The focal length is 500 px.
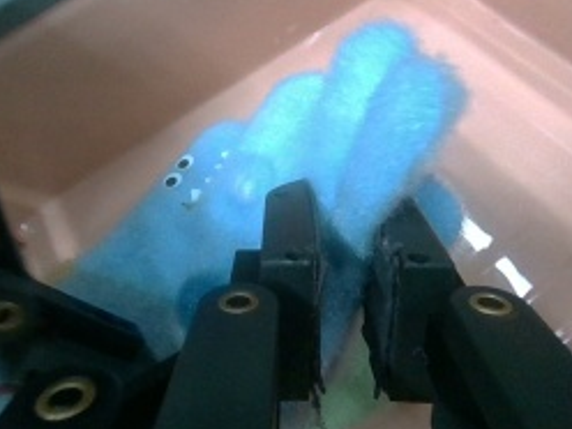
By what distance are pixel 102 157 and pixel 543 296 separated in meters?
0.189

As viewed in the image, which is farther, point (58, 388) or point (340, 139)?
point (340, 139)

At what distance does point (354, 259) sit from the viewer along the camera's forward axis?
0.295 feet

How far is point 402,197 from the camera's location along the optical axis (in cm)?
9.0

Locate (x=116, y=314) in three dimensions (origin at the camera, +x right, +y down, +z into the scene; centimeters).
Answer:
(-3.1, 1.8, 9.1)

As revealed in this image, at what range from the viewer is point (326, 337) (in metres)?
0.090

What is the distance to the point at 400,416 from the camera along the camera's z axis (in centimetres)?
16.2

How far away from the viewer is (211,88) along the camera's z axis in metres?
0.236

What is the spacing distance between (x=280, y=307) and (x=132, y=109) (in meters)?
0.172

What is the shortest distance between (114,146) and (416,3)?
0.160m

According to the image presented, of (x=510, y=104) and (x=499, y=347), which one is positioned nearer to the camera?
(x=499, y=347)

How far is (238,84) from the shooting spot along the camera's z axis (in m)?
0.241

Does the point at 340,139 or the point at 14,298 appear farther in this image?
the point at 340,139

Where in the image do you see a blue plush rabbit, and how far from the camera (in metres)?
(305,157), 0.101 metres

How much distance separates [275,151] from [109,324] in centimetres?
4.9

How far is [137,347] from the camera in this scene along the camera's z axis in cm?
8.9

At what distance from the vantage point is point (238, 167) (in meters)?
0.111

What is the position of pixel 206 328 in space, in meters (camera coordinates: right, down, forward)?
(-0.010, 0.015, 0.065)
